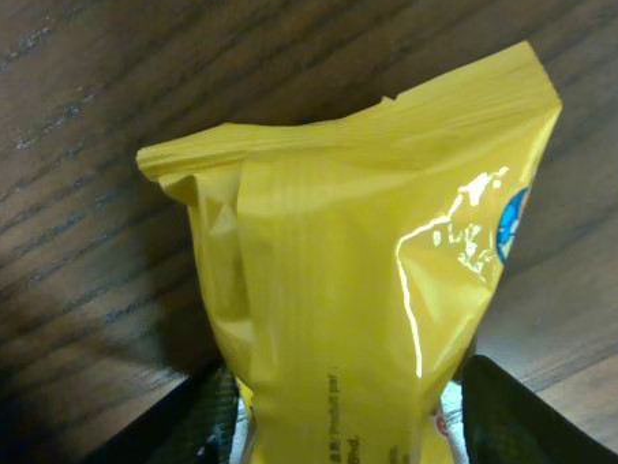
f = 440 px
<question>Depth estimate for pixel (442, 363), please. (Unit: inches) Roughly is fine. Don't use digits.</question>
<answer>Three inches.</answer>
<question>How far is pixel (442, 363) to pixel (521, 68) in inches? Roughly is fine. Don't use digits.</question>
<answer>Two inches.</answer>
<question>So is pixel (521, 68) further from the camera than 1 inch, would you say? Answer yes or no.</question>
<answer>Yes.</answer>
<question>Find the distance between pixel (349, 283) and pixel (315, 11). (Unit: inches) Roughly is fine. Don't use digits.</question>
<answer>Two inches.</answer>
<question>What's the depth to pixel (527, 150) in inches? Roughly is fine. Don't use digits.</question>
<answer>Three inches.</answer>
